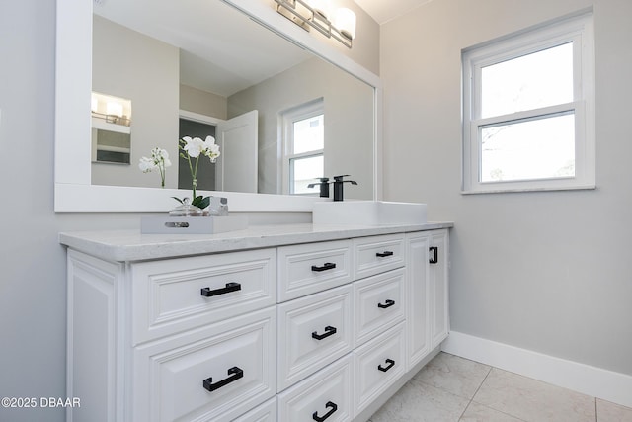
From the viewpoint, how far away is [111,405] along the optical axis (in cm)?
69

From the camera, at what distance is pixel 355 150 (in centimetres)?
219

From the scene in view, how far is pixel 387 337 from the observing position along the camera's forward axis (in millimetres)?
1387

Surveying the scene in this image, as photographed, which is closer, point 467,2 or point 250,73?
point 250,73

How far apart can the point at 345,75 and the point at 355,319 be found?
1.59 m

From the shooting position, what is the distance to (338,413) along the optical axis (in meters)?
1.13

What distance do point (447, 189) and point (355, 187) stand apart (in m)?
0.61

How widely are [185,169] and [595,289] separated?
2.08m

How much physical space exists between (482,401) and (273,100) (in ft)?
6.13

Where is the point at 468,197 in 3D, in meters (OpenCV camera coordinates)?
(0.98, -0.09, 2.00)

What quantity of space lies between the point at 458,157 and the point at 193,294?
1.86 m

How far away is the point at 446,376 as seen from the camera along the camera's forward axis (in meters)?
1.79

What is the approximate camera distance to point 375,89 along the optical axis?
236 centimetres

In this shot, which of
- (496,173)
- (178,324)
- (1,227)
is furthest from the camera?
(496,173)

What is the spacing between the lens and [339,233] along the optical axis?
112 centimetres

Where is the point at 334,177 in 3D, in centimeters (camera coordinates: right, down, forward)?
(11, -21, 193)

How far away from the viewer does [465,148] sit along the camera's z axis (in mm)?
2064

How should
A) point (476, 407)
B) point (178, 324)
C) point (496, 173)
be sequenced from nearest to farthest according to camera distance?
point (178, 324)
point (476, 407)
point (496, 173)

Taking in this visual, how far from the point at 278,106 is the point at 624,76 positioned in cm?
171

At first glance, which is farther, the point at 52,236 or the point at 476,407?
the point at 476,407

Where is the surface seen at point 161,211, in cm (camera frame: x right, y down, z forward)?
(-59, 0, 118)

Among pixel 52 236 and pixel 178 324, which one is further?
pixel 52 236

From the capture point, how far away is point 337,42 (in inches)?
79.6
